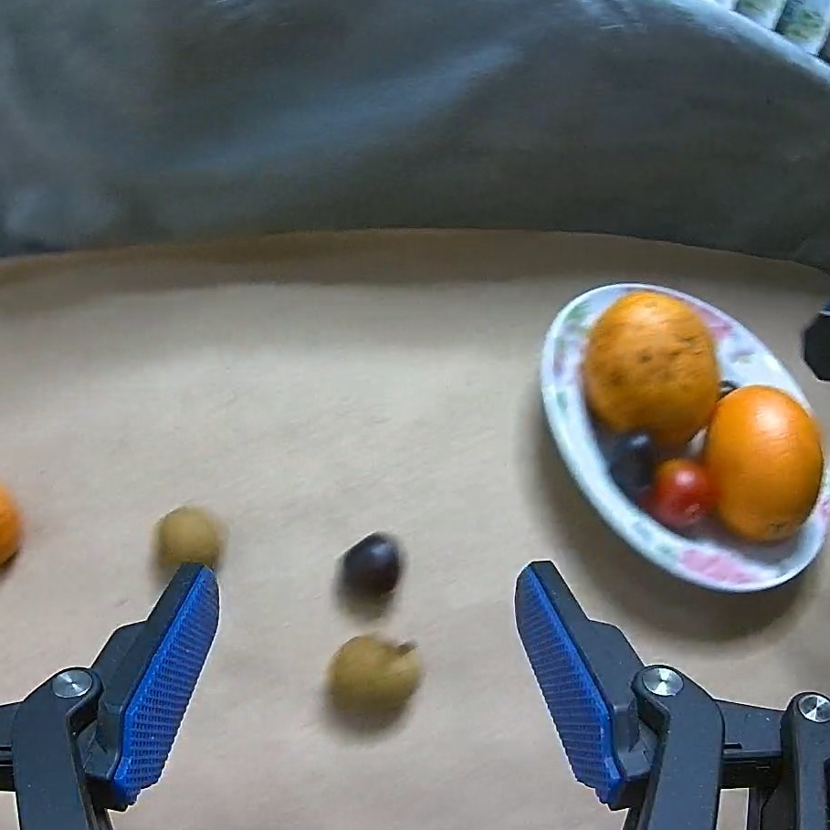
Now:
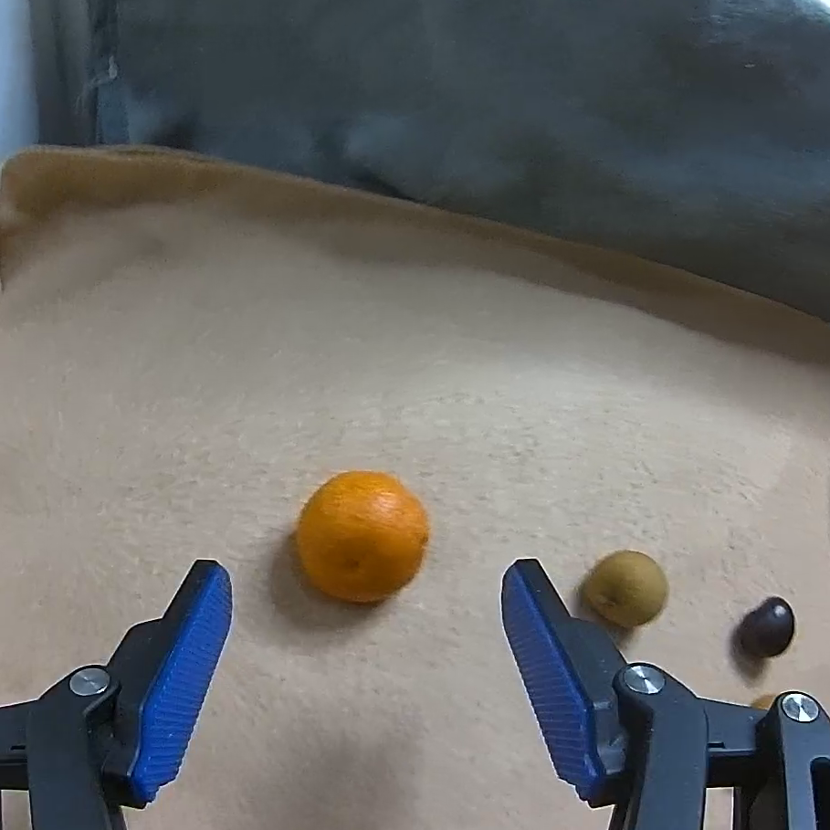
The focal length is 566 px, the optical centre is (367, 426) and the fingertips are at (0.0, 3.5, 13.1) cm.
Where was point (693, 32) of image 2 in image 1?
[202, 26]
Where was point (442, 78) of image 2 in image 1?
[42, 152]
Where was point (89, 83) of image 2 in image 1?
out of view
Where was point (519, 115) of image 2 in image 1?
[97, 158]
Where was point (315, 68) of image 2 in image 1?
out of view
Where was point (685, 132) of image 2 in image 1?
[242, 113]
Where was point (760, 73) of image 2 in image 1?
[301, 25]
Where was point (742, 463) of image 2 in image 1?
[377, 403]
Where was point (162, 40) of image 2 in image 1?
out of view
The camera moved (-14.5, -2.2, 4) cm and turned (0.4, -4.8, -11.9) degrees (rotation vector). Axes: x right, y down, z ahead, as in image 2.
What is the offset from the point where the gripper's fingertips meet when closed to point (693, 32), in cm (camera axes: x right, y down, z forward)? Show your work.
Same point in image 1: (202, 26)
Lens distortion: too large to triangulate
Estimated depth ~ 15.4 cm
Right of the camera ~ 12.9 cm
Down from the camera ~ -15.6 cm
From the fingertips = (right, down, depth) - fingertips = (12.9, -15.6, 15.4) - (0.0, 3.5, 13.1) = (12.9, -19.1, 2.3) cm
Is that point where the fingertips would close? no
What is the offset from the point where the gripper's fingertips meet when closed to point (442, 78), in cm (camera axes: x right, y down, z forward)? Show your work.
Same point in image 1: (42, 152)
Lens distortion: too large to triangulate
Estimated depth ~ 20.0 cm
Right of the camera ~ 3.1 cm
Down from the camera ~ -14.4 cm
From the fingertips = (right, down, depth) - fingertips = (3.1, -14.4, 20.0) - (0.0, 3.5, 13.1) = (3.1, -17.9, 6.9) cm
Is that point where the fingertips would close? no
